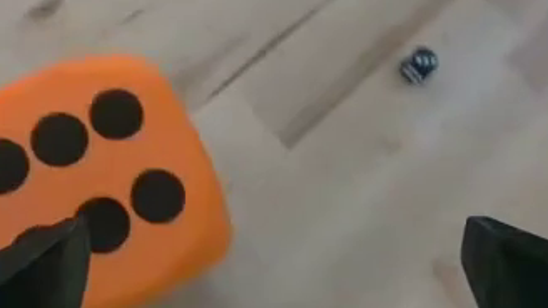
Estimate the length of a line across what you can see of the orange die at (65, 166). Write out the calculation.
True size ≈ 7.8 cm
Opposite edges: (22, 79), (136, 306)
Size in the image = √((136 - 22)² + (306 - 79)²) = 254 px
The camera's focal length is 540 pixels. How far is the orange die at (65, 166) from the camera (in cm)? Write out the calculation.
Depth = focal length × true size / size in the image = 540 × 7.8 / 254 = 16.6 cm
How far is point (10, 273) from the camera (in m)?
0.078
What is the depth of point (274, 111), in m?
0.268
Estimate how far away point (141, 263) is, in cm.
16.0
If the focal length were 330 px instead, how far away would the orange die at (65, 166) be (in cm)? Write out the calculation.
Depth = focal length × true size / size in the image = 330 × 7.8 / 254 = 10.1 cm
